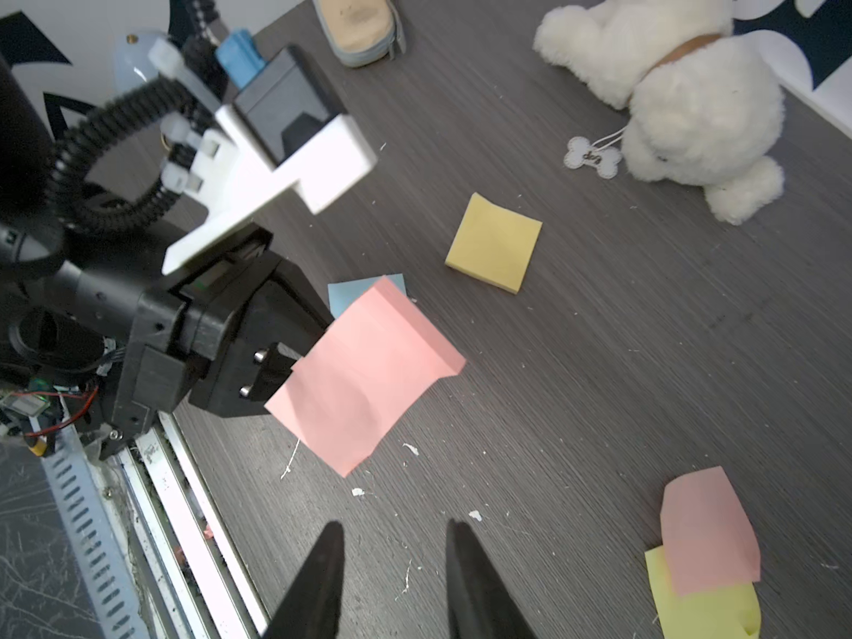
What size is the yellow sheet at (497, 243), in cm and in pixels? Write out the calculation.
Actual size ~ 7.5 cm
Edges: (459, 228), (530, 257)
Apparent size = sqrt((530 - 459)**2 + (257 - 228)**2) = 77 px
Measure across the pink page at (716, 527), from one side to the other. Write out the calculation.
Actual size ~ 6.7 cm
Edges: (662, 538), (749, 521)
Apparent size = sqrt((749 - 662)**2 + (538 - 521)**2) = 89 px
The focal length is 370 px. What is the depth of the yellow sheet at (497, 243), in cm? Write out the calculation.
Depth = focal length * actual size / apparent size = 370 * 7.5 / 77 = 36.0 cm
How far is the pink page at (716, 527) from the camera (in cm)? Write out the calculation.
Depth = focal length * actual size / apparent size = 370 * 6.7 / 89 = 27.9 cm
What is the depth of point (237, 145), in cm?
14.2
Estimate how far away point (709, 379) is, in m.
0.32
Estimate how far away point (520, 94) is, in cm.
41.6
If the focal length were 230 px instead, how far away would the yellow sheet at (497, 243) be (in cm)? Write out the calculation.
Depth = focal length * actual size / apparent size = 230 * 7.5 / 77 = 22.4 cm
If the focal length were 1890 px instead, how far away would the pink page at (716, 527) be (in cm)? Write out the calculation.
Depth = focal length * actual size / apparent size = 1890 * 6.7 / 89 = 142.3 cm
